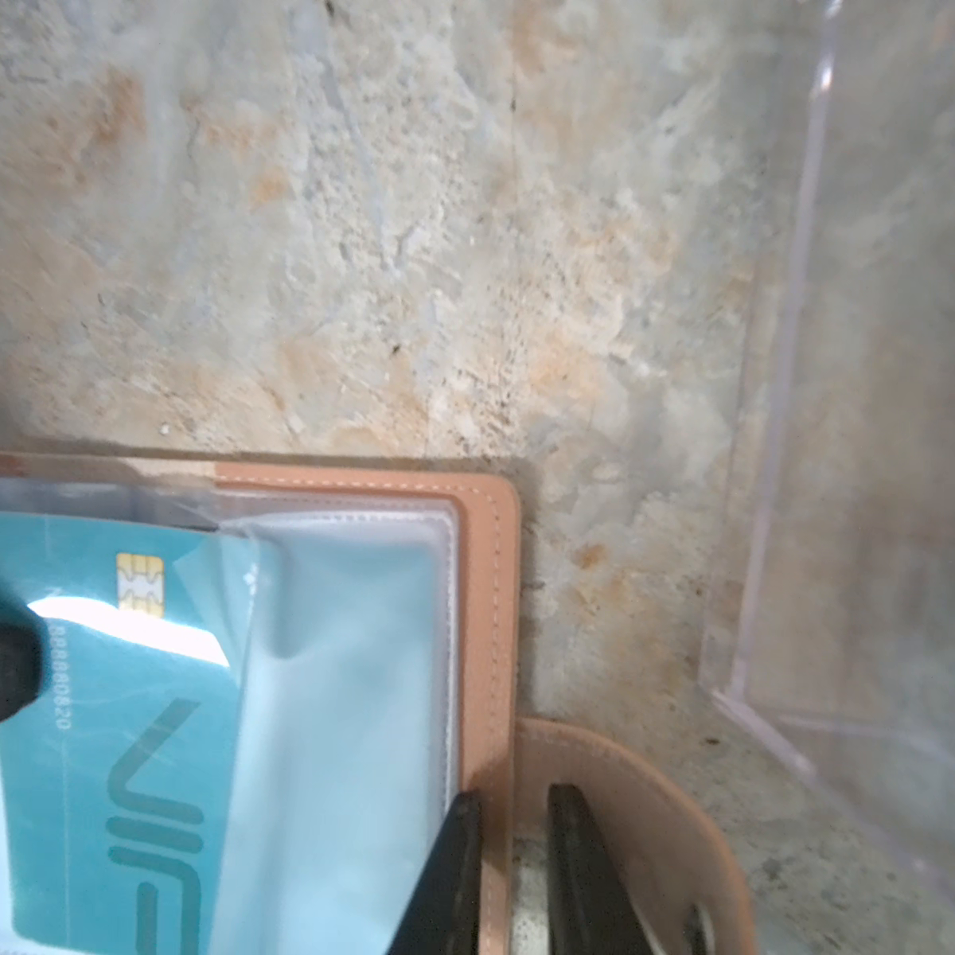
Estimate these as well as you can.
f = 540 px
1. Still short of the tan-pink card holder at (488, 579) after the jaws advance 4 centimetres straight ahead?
no
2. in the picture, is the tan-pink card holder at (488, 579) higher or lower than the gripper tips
higher
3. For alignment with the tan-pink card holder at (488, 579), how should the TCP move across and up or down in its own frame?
0.6 centimetres left, 3.5 centimetres up
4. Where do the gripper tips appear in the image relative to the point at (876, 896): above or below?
above
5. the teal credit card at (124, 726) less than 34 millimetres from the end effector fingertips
no
